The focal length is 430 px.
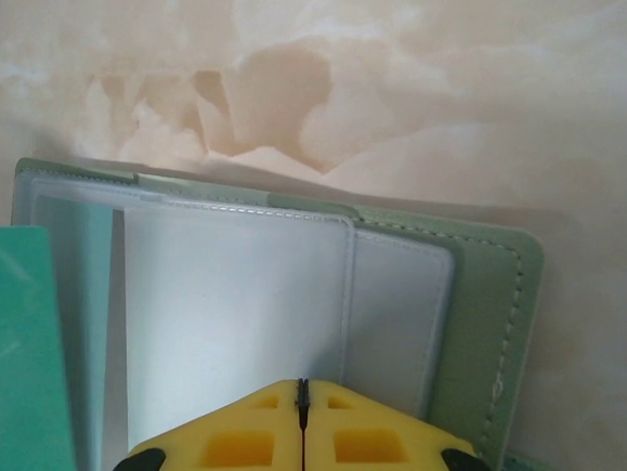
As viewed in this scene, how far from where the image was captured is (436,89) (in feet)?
0.275

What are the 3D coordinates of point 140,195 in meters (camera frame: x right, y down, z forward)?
(-0.046, -0.011, 0.111)

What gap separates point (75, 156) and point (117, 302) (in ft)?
0.171

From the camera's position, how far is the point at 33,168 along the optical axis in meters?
0.141

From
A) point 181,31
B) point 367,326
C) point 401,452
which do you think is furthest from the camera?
point 181,31

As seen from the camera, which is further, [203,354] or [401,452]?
[203,354]

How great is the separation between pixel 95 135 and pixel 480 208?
113 mm

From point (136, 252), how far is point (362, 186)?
0.063m

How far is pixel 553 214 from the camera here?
76mm

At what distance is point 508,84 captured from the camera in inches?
3.08

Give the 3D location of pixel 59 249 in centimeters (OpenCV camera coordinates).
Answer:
(-7.8, 0.4, 12.8)

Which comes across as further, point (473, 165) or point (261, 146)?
point (261, 146)

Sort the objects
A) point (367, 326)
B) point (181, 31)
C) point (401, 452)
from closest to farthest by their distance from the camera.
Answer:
point (401, 452), point (367, 326), point (181, 31)

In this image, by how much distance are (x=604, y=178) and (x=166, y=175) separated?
0.100 meters

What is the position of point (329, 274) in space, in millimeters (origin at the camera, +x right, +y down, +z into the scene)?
(3, 8, 90)

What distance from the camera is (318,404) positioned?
7.7 cm

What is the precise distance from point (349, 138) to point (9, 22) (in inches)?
5.42

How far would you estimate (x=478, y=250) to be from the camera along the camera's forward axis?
0.079 m

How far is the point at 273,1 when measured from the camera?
9.9cm

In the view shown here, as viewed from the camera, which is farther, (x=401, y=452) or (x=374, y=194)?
(x=374, y=194)

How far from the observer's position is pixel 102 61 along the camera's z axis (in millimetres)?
126

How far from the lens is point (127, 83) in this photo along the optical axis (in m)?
0.122

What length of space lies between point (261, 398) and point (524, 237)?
2.23 inches
